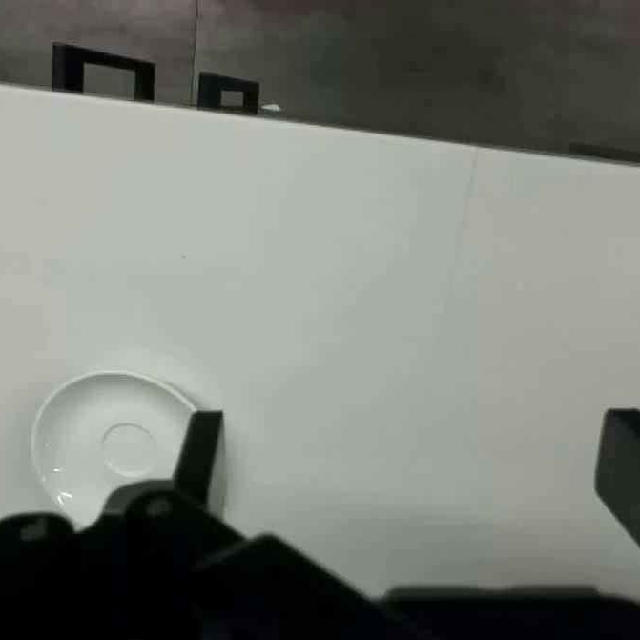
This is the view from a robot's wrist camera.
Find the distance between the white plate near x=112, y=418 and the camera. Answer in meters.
roughly 0.451 m
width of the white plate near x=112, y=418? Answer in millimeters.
roughly 111 mm
